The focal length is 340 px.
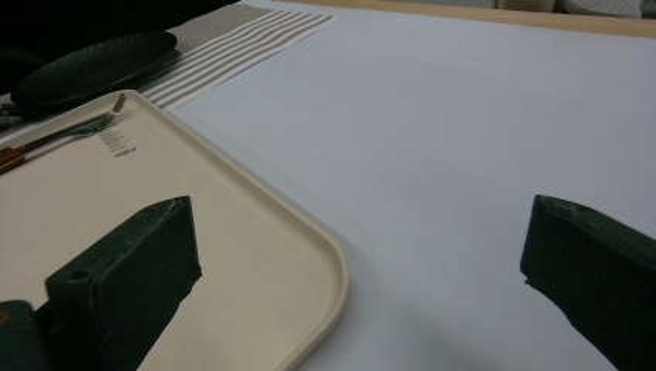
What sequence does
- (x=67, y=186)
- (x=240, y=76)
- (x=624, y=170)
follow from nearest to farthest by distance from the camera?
(x=624, y=170) < (x=67, y=186) < (x=240, y=76)

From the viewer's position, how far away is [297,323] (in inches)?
5.93

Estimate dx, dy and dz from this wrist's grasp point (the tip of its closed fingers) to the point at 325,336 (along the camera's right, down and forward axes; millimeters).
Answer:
(-10, 58, 31)

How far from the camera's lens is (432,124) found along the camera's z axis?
0.812ft

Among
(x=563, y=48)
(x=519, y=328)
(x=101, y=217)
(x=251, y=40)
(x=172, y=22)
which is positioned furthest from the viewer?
(x=172, y=22)

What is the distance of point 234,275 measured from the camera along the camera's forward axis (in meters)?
0.18

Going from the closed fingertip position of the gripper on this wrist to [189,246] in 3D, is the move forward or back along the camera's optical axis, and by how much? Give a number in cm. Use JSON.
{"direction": "back", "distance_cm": 2.5}

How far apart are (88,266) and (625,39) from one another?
0.40 meters

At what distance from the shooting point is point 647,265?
0.06 m

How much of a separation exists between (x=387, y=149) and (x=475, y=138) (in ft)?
0.20

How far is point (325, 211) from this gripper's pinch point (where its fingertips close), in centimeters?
9.2

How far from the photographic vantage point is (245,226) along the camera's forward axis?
0.657ft

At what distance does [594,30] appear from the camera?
1.010 ft

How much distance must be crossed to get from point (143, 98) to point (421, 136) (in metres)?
0.29

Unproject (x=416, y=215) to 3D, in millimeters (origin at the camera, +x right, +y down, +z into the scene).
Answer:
(50, 17, 188)

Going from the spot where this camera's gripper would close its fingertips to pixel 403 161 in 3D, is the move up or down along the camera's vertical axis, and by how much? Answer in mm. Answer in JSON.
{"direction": "up", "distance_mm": 22}

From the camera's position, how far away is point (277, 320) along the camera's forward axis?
0.15 m

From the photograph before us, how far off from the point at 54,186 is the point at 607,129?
1.341 feet

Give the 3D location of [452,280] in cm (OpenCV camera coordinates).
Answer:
(5.8, 4.4, 15.6)

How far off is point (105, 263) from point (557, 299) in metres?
0.10

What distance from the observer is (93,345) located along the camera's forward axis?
0.193ft

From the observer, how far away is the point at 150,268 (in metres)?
0.07

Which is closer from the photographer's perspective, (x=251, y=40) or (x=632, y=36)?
(x=632, y=36)

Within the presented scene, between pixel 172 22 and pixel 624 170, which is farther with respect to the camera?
pixel 172 22

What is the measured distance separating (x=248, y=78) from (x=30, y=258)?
0.25 metres

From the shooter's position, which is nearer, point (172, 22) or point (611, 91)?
point (611, 91)

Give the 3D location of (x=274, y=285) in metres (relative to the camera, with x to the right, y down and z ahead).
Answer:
(-0.026, 0.050, 0.167)
